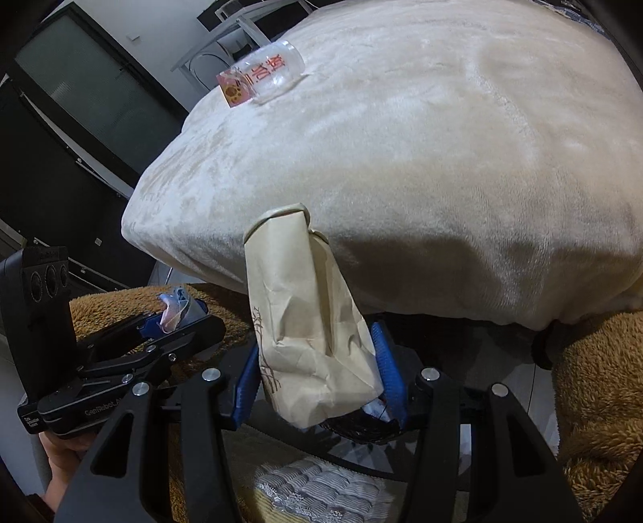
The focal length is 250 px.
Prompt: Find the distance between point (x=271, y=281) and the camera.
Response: 9.1 cm

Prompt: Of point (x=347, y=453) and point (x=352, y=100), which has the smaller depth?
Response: point (x=352, y=100)

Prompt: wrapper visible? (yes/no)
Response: yes

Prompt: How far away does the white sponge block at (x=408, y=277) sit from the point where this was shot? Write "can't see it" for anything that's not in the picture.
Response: can't see it

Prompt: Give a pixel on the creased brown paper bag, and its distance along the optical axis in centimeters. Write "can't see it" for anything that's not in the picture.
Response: (x=305, y=322), 8.8 cm

